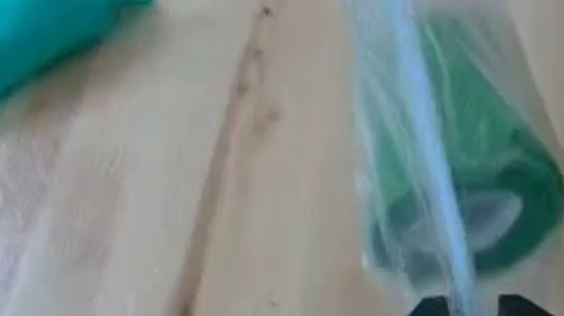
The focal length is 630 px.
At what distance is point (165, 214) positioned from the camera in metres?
0.289

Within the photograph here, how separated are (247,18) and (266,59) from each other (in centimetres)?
3.2

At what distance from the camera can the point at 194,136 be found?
307 millimetres

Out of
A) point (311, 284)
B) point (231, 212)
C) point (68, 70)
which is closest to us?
point (311, 284)

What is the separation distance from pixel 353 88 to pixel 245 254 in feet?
0.293

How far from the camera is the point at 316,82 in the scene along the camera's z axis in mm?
298

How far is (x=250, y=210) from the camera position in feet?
0.899

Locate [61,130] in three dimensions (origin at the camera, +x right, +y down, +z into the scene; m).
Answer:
(-0.106, -0.012, 0.339)

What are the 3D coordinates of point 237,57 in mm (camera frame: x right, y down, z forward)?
(-20, -49, 324)

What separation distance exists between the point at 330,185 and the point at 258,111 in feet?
0.185

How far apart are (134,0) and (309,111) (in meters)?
0.133

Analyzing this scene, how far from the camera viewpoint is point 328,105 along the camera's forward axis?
11.35 inches

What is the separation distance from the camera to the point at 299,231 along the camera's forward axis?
260 mm

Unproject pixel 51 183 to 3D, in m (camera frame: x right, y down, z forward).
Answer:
(-0.106, 0.013, 0.322)

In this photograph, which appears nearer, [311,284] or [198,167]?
[311,284]

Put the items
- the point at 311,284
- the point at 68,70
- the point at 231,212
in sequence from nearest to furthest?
the point at 311,284, the point at 231,212, the point at 68,70

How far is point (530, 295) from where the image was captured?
0.211m

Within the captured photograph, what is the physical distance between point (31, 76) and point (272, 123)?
144 mm

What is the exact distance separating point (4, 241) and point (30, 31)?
0.108 metres

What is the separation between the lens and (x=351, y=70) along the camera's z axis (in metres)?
0.295

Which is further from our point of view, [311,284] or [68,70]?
[68,70]

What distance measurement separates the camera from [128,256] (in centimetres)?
28.3

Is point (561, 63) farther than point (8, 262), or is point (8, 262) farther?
point (8, 262)
